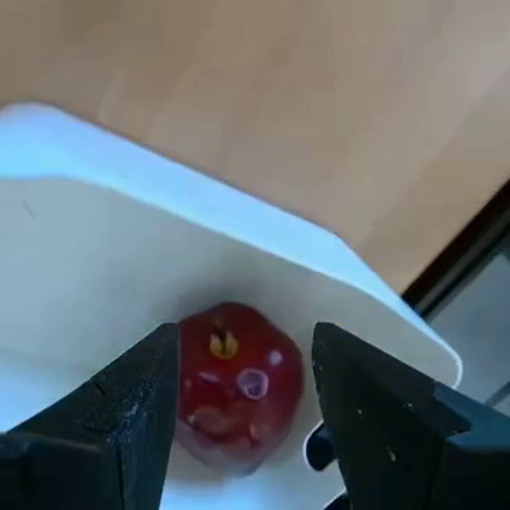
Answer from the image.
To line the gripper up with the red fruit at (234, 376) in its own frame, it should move 0.1 inches right and 1.9 inches down.
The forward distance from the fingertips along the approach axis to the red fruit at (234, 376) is 2.2 inches.
